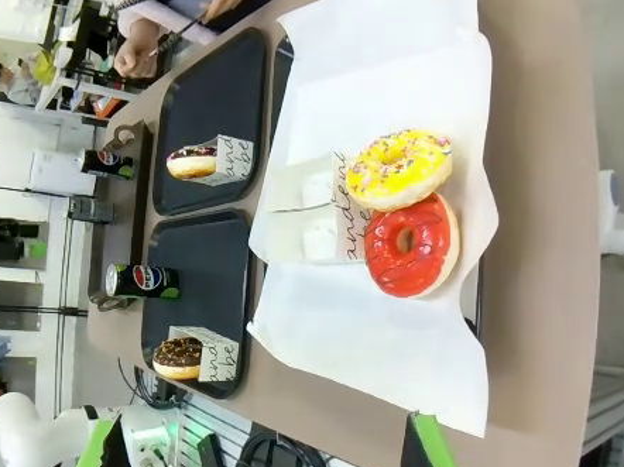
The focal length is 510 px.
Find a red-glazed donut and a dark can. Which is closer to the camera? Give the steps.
Red-glazed donut: at (411, 241), depth: about 41.9 cm
Dark can: at (134, 281), depth: about 78.2 cm
Comparison: 41.9 < 78.2
Answer: red-glazed donut
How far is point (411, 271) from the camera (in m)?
0.412
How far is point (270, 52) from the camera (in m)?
0.673
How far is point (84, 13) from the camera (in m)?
2.684
